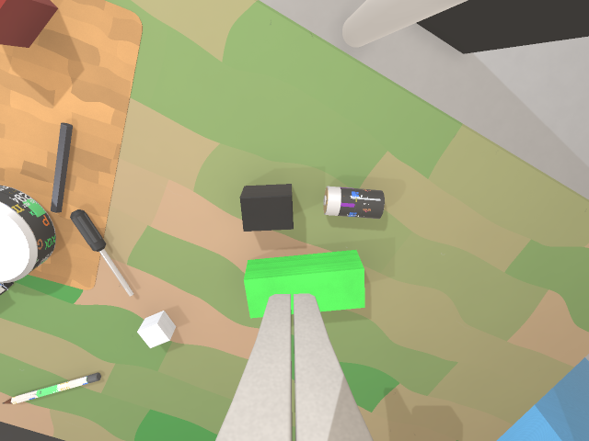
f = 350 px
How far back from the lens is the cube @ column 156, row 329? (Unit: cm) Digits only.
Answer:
35
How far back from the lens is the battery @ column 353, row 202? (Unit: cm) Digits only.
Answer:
30
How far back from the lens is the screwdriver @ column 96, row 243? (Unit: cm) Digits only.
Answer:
32
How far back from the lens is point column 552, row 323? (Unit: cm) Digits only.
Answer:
39
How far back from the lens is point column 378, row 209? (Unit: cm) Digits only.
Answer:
30
